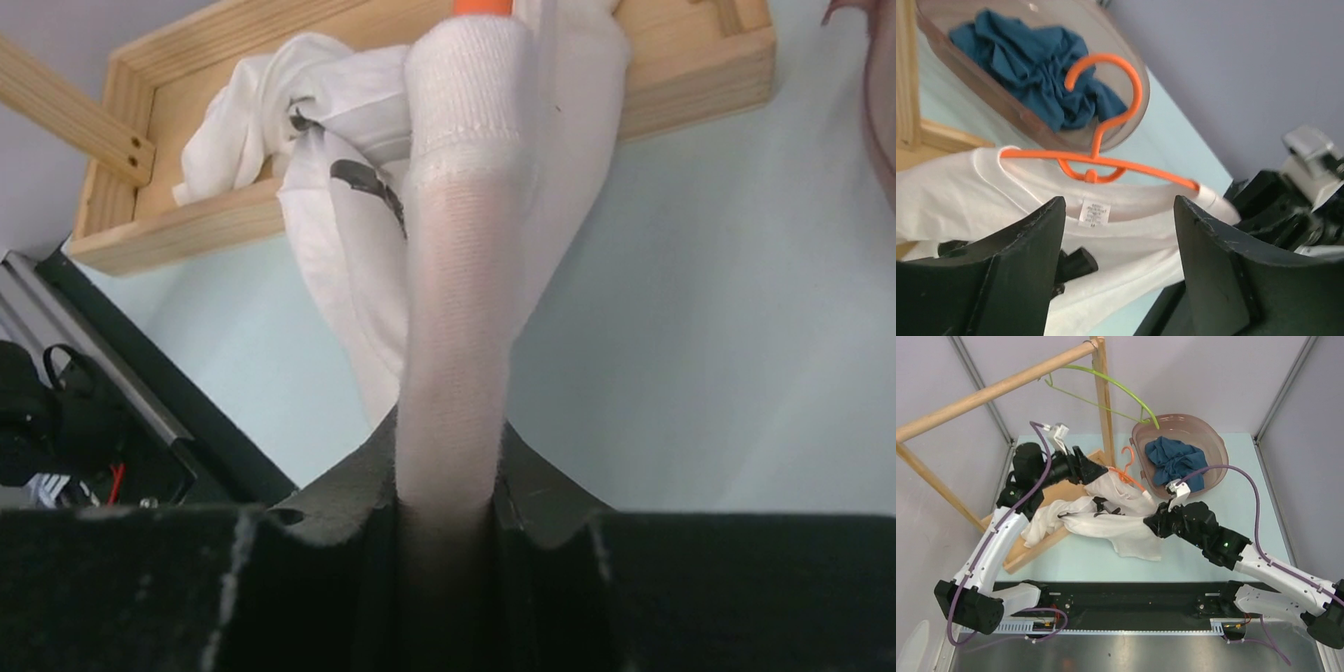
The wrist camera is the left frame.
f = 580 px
From the viewpoint of this photo, the t-shirt located at (460, 278) is eight centimetres away.
From the viewpoint of this photo, point (692, 556) is three centimetres away.
From the viewpoint of this photo, point (271, 104) is forty-six centimetres away.
